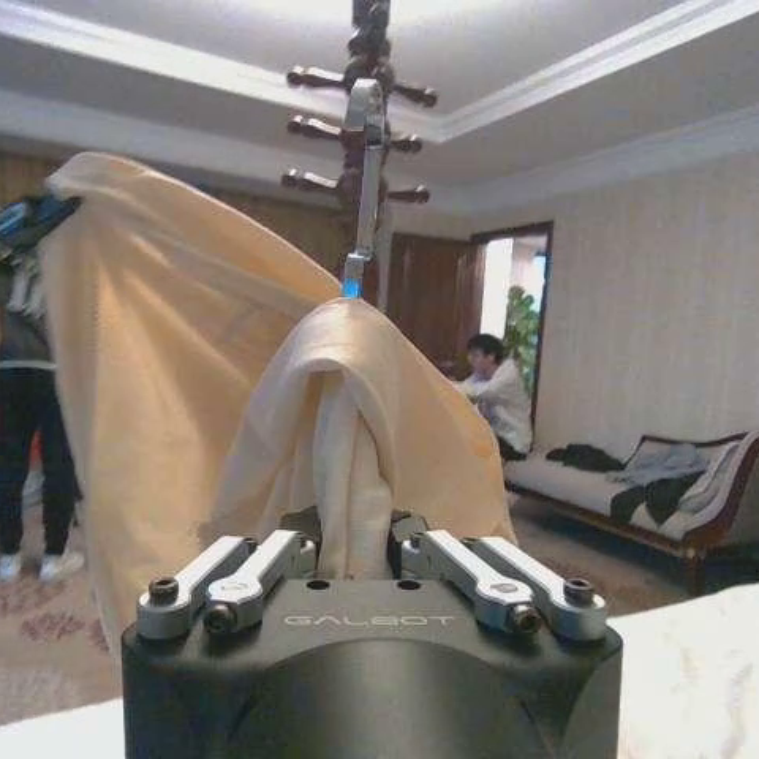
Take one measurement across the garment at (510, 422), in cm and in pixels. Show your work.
Physical size ≈ 55.6 cm
Opposite edges: (489, 379), (526, 453)
Apparent size = √((526 − 489)² + (453 − 379)²) = 83 px
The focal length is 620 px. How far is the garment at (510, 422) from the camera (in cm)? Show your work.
Distance from the camera = focal length × physical size / apparent size = 620 × 55.6 / 83 = 415.3 cm
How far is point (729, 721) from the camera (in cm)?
82.7
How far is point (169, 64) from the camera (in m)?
3.340
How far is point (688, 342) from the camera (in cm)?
364.5
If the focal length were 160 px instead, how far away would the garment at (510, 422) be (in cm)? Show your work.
Distance from the camera = focal length × physical size / apparent size = 160 × 55.6 / 83 = 107.2 cm
